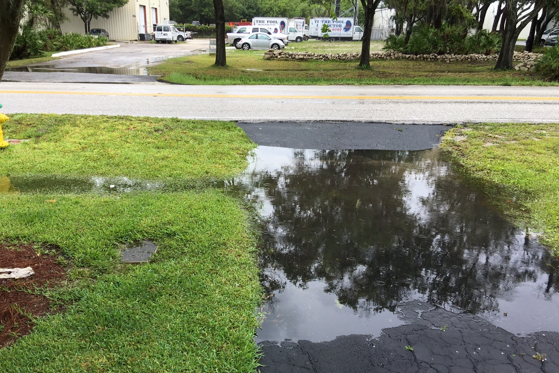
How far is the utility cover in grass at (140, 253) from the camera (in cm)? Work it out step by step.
Edges: (119, 260), (157, 247)
Real size ~ 39.5 cm
Size in pixels = sqrt((157 - 119)**2 + (260 - 247)**2) = 40 px
Focal length ~ 460 px
Depth = focal length * real size / size in pixels = 460 * 39.5 / 40 = 454.2 cm
